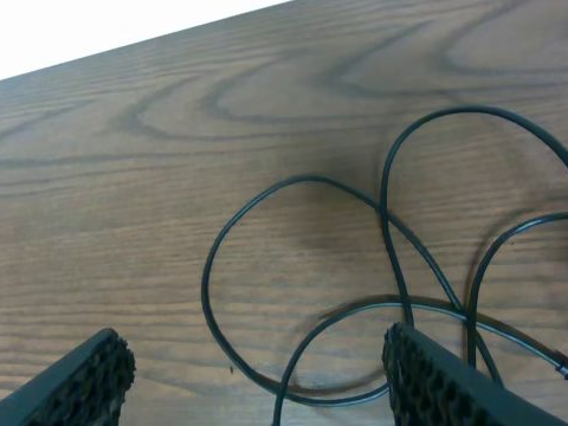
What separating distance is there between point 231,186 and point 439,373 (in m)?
0.265

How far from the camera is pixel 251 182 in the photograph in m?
0.323

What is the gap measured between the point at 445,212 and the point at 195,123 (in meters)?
0.225

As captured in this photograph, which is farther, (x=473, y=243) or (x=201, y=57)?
(x=201, y=57)

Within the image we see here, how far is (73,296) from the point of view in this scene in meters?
0.321

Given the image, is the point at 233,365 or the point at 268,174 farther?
the point at 268,174

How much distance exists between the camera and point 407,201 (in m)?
0.294

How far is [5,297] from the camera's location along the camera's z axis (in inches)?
13.12

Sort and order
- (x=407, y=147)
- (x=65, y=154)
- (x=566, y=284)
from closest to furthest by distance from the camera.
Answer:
(x=566, y=284) → (x=407, y=147) → (x=65, y=154)

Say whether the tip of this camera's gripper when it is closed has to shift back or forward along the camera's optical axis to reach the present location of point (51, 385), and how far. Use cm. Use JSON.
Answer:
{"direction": "back", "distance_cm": 2.8}

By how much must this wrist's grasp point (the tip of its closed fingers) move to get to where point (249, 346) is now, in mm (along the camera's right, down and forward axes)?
(-18, 64, 187)

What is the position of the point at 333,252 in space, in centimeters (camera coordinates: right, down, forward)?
(3.6, 3.0, 29.2)

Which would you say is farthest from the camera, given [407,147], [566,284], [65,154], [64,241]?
[65,154]

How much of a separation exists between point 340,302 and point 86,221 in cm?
23.8

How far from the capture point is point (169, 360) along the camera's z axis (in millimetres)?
288

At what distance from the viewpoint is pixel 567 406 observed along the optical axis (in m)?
0.239

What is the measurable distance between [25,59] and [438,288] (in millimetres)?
476

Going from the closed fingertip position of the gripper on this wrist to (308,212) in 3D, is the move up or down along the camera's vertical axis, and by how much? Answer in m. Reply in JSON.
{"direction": "up", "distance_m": 0.034}

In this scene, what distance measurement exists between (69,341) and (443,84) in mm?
374

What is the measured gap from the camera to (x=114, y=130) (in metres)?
0.369

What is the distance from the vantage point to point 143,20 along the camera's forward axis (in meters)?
0.380

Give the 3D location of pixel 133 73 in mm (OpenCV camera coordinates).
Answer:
(-157, -145, 388)

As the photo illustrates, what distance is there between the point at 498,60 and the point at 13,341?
47.0 centimetres

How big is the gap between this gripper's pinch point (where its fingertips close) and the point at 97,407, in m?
0.038

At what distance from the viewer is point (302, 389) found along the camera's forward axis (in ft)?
0.873

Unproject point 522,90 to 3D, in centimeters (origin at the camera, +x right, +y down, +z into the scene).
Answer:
(18.1, -9.3, 30.5)

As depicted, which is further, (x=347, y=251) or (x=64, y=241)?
(x=64, y=241)
